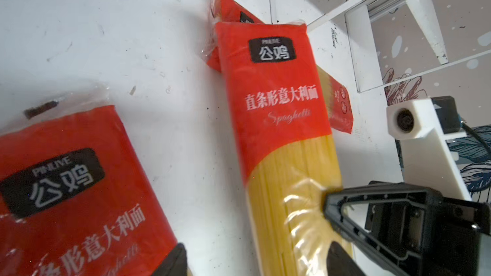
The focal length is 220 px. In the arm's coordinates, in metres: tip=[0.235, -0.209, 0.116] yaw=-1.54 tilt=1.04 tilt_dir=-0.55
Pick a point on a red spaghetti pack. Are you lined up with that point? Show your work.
Red spaghetti pack: at (60, 242)
Going straight down, the gripper lands at: (168, 236)
Gap right in the picture ≈ -0.058 m
Gap up in the picture ≈ 0.002 m
Picture right, in the arm's axes = (cos(yaw), sin(yaw)) = (cos(-1.54), sin(-1.54)) = (0.031, -1.000)
Picture up, in the arm's axes = (-sin(yaw), cos(yaw)) = (1.000, 0.031)
Move = gap right × picture right + gap up × picture up = -0.058 × (0.031, -1.000) + 0.002 × (1.000, 0.031) = (0.000, 0.058) m
New position = tip + move = (0.235, -0.209) + (0.000, 0.058) = (0.235, -0.151) m
Length of the move = √(0.000² + 0.058²) = 0.058 m
Lined up (within 0.02 m)? 0.058 ≥ 0.02, so no
